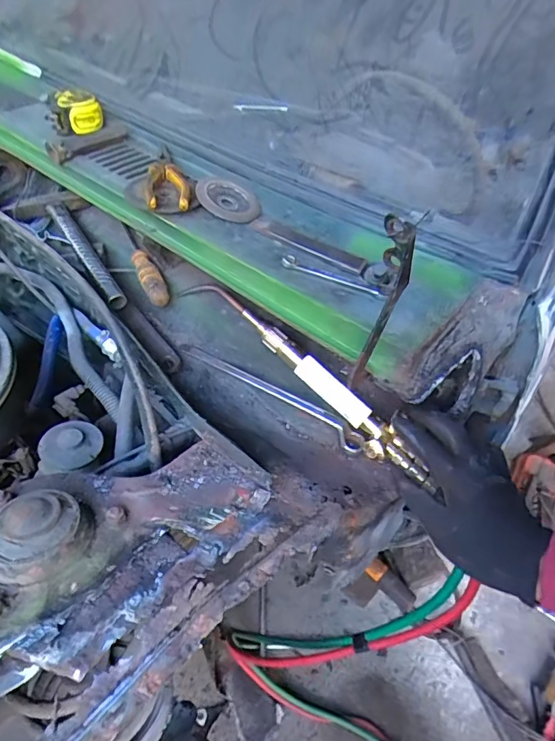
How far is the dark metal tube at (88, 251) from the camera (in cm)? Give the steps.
Opposite edges: (54, 205), (122, 308)
True size ≈ 15.7 cm
Size in the image = √((122 − 54)² + (308 − 205)²) = 123 px
Focal length ≈ 460 px
Depth = focal length × true size ÷ size in the image = 460 × 15.7 ÷ 123 = 58.7 cm
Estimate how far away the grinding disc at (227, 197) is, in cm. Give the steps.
Opposite edges: (195, 185), (259, 217)
True size ≈ 8.7 cm
Size in the image = √((259 − 195)² + (217 − 185)²) = 72 px
Depth = focal length × true size ÷ size in the image = 460 × 8.7 ÷ 72 = 55.6 cm
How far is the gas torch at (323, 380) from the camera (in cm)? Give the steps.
Opposite edges: (198, 285), (439, 495)
True size ≈ 38.4 cm
Size in the image = √((439 − 198)² + (495 − 285)²) = 320 px
Depth = focal length × true size ÷ size in the image = 460 × 38.4 ÷ 320 = 55.2 cm
